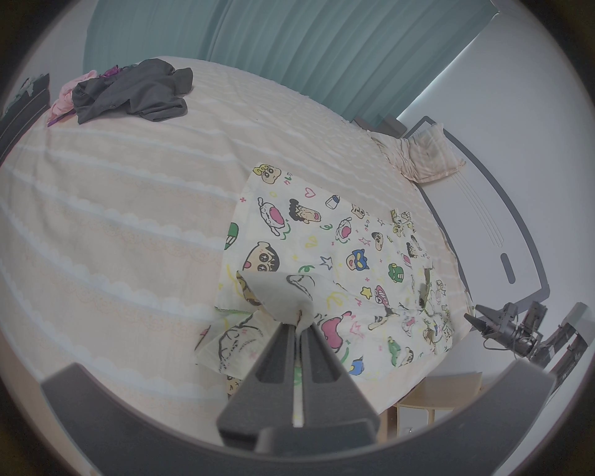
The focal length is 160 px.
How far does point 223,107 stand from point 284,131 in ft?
0.58

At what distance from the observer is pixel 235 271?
16.5cm

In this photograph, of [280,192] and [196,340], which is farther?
[280,192]

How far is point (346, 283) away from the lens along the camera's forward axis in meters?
0.23

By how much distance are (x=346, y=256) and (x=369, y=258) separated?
0.06m

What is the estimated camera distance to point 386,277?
291 millimetres

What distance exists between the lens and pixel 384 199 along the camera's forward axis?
46.9 centimetres

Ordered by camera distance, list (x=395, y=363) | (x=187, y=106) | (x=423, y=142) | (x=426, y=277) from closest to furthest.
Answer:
(x=395, y=363) → (x=187, y=106) → (x=426, y=277) → (x=423, y=142)

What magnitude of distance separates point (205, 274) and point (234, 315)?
0.170 ft

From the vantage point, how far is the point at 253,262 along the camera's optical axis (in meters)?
0.18

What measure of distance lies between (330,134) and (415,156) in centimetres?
75.6

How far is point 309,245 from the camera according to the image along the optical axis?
0.23 m

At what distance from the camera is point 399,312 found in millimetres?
236

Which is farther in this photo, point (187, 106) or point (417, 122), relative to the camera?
point (417, 122)

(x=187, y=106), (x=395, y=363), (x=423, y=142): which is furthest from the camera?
(x=423, y=142)

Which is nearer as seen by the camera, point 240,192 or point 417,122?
point 240,192

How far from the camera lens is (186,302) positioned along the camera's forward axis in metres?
0.13

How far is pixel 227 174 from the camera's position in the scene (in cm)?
22.8

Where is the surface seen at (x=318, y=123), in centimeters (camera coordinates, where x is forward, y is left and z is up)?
(58.2, -9.2, 48.3)

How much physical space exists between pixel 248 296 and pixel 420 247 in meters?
0.52

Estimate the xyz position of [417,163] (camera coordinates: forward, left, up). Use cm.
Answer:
(84.4, -79.8, 49.6)

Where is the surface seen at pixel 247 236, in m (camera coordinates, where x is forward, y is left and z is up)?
(0.189, 0.060, 0.002)

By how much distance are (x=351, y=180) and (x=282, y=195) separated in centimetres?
25.9
